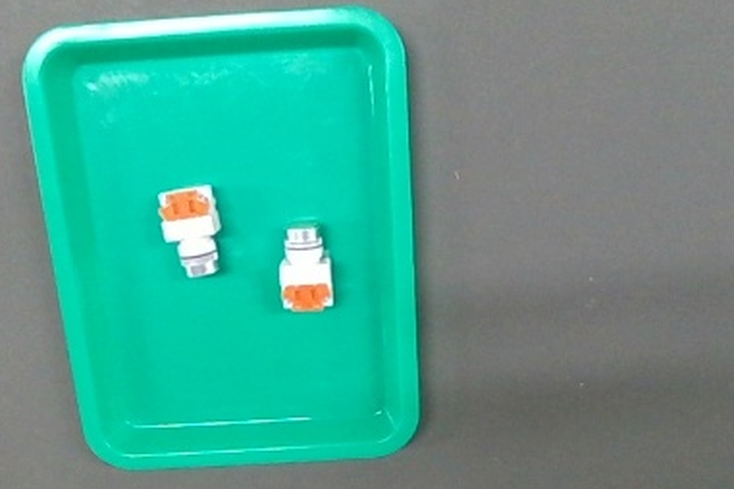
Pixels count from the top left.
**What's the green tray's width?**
My estimate is 0.265 meters.

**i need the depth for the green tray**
0.543 meters, roughly.

